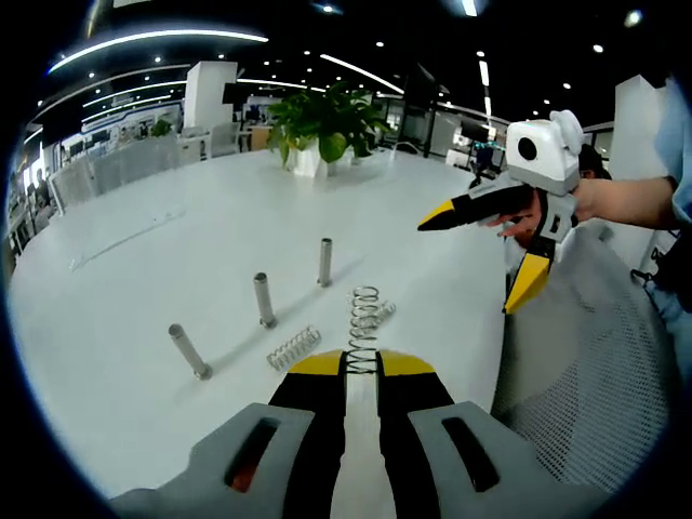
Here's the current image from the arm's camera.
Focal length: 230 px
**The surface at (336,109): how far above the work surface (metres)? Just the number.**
0.212

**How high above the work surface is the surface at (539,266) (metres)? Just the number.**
0.108

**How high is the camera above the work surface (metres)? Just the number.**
0.177

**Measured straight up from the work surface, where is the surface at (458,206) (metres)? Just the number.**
0.111

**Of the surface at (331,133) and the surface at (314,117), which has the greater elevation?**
surface at (314,117)

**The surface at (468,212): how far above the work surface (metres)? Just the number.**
0.110

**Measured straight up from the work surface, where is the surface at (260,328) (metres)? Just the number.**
0.000

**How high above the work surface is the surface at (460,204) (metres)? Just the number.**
0.115

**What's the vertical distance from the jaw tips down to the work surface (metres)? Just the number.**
0.067

